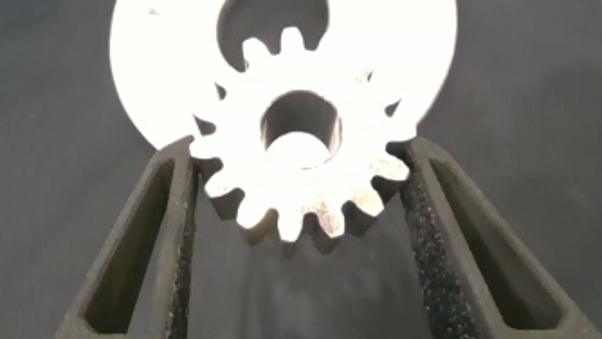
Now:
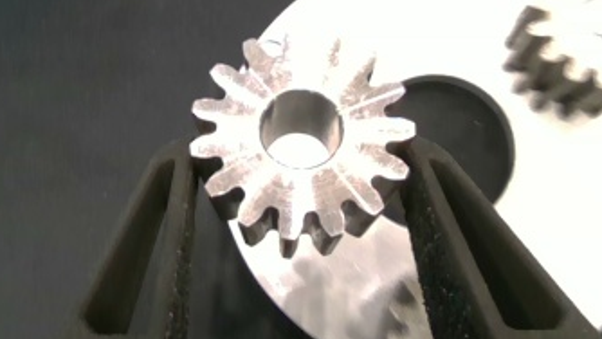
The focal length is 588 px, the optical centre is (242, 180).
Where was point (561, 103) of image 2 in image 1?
out of view
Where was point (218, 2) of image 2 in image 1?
out of view
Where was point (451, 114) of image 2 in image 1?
out of view
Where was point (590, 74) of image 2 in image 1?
out of view
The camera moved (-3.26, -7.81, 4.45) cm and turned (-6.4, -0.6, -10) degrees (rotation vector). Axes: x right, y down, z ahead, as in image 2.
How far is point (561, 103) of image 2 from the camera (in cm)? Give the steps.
In image 1: out of view, so can't triangulate
Depth by eye: about 17.8 cm
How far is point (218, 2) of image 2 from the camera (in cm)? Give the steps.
In image 1: out of view, so can't triangulate
Depth by eye: about 21.7 cm
